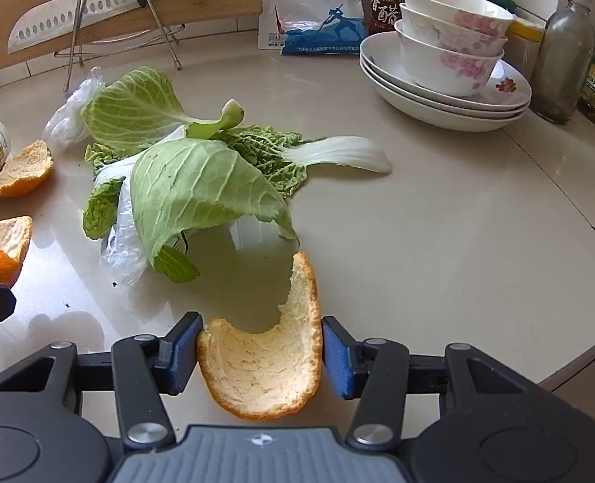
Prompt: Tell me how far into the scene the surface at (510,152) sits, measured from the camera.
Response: 31.6 centimetres

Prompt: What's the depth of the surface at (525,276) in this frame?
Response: 22.2 centimetres

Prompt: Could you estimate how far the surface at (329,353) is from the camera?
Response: 12.0 centimetres

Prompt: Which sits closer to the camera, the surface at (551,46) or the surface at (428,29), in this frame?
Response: the surface at (428,29)

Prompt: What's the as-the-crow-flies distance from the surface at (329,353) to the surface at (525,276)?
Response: 17.6 centimetres

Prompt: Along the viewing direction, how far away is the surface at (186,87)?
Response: 37.5 centimetres

